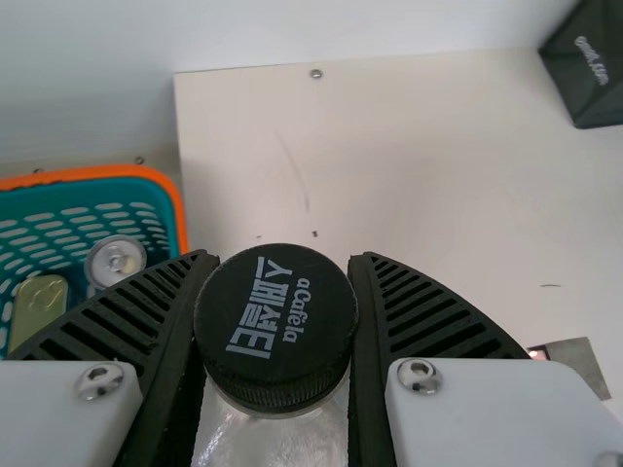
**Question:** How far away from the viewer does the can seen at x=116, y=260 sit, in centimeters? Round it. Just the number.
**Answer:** 35

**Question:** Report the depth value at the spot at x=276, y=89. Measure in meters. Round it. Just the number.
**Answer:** 0.45

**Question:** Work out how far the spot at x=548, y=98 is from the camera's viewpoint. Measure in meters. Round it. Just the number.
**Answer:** 0.49

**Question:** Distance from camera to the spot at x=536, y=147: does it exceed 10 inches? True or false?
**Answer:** true

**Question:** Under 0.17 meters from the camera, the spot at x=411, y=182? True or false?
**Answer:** false

